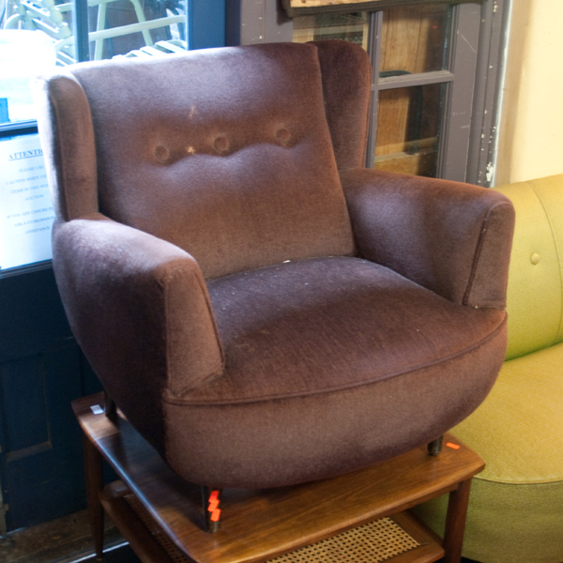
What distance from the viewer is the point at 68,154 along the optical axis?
1.12 meters

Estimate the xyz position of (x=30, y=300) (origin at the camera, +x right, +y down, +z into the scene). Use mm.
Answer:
(-518, 40, 1419)

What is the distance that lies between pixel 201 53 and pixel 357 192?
1.33ft

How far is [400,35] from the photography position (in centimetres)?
179

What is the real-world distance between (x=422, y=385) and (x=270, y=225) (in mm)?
461

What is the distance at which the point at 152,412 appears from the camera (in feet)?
3.04

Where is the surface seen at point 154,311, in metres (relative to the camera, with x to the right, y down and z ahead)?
(-0.16, 0.04, 0.86)

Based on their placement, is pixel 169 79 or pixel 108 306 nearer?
pixel 108 306

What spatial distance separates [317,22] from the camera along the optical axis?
166 cm

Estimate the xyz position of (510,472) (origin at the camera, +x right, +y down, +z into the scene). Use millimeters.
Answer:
(406, 338, 1215)

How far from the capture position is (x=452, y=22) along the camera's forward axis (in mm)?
1849

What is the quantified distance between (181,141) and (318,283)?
0.37m

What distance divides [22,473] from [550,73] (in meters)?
1.71

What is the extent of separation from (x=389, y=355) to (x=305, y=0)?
0.92 m

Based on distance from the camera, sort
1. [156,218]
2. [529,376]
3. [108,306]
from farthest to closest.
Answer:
1. [529,376]
2. [156,218]
3. [108,306]

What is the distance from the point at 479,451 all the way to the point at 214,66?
87cm

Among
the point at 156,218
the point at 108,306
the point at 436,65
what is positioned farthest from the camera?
the point at 436,65

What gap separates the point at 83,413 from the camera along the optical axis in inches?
51.7

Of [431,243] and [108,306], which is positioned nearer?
[108,306]

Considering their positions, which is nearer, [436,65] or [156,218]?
[156,218]

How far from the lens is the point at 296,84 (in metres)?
1.38

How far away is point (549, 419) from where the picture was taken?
1.33 metres

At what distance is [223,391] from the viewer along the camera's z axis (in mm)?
907
